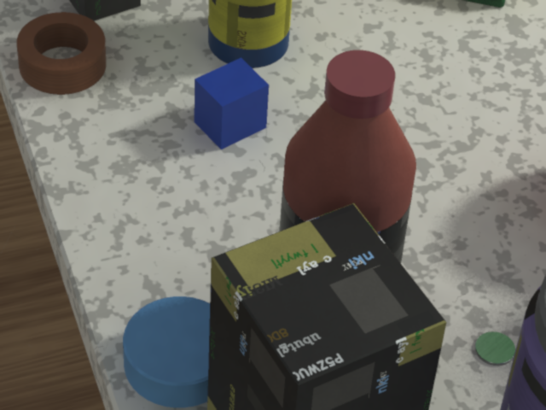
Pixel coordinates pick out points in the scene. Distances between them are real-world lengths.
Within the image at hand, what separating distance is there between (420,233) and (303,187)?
169 millimetres

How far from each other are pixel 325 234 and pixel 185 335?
12.8 cm

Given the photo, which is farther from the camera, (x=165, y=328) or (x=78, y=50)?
(x=78, y=50)

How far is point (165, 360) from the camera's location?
2.509 feet

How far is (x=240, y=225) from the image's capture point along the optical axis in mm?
855

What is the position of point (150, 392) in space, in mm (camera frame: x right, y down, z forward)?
(-60, 91, 766)

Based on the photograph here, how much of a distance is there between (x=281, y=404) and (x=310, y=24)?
1.233 ft

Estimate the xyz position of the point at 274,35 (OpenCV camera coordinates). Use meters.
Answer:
(0.001, -0.100, 0.928)

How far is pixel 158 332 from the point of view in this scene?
0.776 metres

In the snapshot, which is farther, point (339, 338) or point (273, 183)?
point (273, 183)

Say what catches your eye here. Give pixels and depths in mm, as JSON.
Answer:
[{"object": "cylinder", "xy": [169, 351], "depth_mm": 768}, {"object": "coin", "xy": [495, 348], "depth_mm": 802}]

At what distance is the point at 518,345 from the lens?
663 mm

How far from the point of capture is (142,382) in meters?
0.763

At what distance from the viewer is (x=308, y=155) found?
699 mm

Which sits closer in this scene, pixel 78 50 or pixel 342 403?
pixel 342 403

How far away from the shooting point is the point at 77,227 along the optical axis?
2.782 feet

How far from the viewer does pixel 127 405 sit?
30.33 inches

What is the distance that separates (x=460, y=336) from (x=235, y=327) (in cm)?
17.9
